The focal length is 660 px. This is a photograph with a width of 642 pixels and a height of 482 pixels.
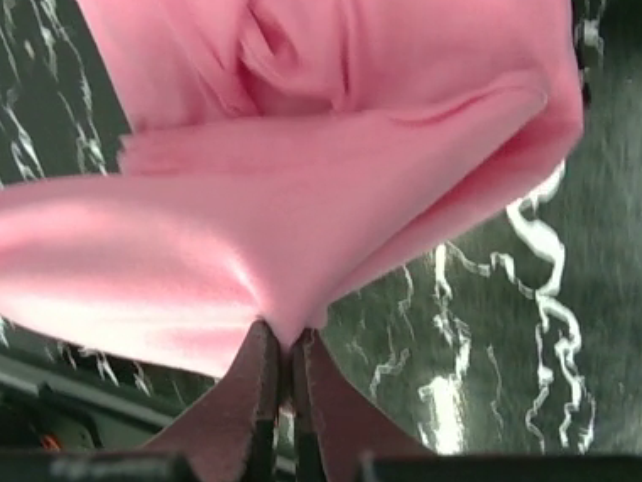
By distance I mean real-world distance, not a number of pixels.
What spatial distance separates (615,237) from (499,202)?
56mm

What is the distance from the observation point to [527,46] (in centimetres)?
24.3

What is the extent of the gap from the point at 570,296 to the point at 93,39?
0.279 meters

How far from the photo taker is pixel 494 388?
33.2 cm

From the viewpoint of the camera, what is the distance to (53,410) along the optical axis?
22.66 inches

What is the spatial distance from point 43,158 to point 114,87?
0.096 meters

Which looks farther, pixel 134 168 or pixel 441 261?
pixel 134 168

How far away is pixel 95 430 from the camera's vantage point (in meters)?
0.563

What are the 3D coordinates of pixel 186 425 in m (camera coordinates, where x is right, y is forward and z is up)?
(-0.018, 0.088, -0.025)

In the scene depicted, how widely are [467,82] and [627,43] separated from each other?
0.056 meters

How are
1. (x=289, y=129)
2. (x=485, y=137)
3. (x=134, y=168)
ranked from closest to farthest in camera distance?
(x=485, y=137)
(x=289, y=129)
(x=134, y=168)

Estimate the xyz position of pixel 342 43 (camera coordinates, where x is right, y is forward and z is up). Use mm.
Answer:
(8, 274, 81)

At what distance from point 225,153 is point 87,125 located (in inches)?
5.12

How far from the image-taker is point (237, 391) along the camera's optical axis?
10.1cm

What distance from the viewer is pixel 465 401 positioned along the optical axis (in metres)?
0.345

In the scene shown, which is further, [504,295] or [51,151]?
[51,151]

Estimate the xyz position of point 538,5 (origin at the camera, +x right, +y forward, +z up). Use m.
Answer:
(0.077, 0.237, 0.083)

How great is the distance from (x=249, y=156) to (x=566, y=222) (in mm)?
140

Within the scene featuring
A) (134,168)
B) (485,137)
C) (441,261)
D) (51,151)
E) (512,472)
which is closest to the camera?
(512,472)

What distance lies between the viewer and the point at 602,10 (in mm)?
236

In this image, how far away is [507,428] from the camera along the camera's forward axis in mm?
339

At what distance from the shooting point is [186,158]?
330mm

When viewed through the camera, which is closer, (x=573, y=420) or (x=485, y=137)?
(x=485, y=137)
